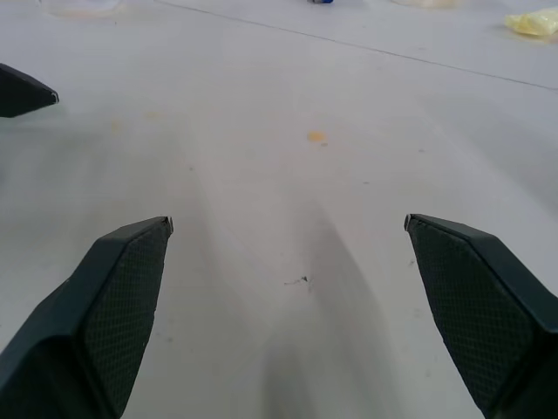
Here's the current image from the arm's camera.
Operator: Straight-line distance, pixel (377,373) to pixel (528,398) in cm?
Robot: 5.5 centimeters
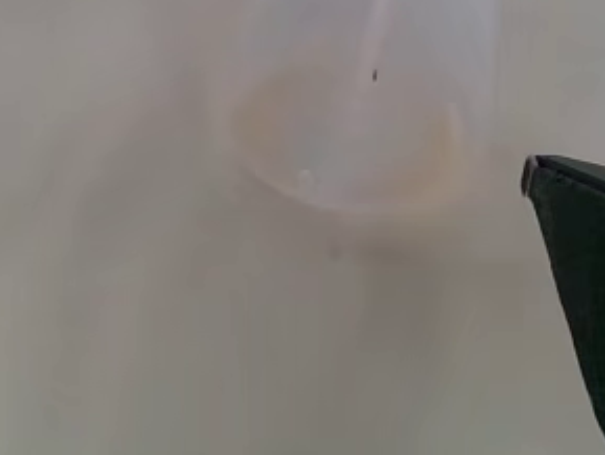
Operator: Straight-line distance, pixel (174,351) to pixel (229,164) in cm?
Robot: 6.9 centimeters
